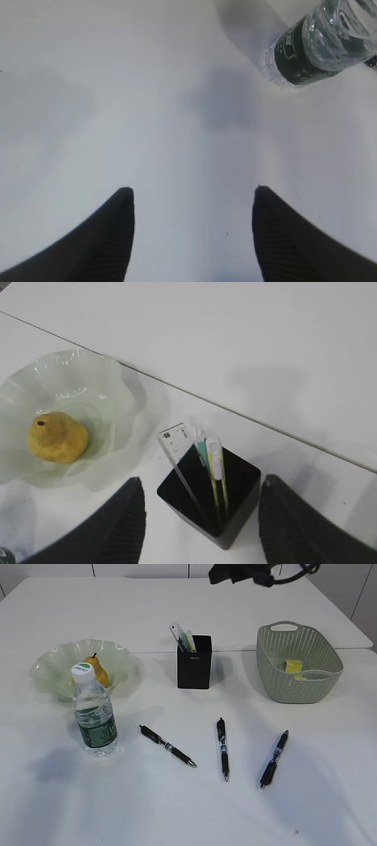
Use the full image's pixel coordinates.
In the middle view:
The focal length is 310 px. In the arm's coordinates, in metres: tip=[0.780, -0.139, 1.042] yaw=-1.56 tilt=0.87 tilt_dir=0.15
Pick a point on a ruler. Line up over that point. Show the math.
Ruler: pixel (179, 454)
Spot straight below the gripper: (227, 528)
Gap right in the picture ≈ -0.042 m
Gap up in the picture ≈ 0.068 m
Picture right, in the arm's axes = (cos(yaw), sin(yaw)) = (cos(-1.56), sin(-1.56)) = (0.011, -1.000)
Picture up, in the arm's axes = (-sin(yaw), cos(yaw)) = (1.000, 0.011)
Move = gap right * picture right + gap up * picture up = -0.042 * (0.011, -1.000) + 0.068 * (1.000, 0.011) = (0.068, 0.043) m
Goal = tip + move = (0.780, -0.139) + (0.068, 0.043) = (0.848, -0.096) m
Distance to move = sqrt(0.068^2 + 0.043^2) = 0.080 m
Lined up before moving (within 0.02 m)? 0.080 >= 0.02, so no
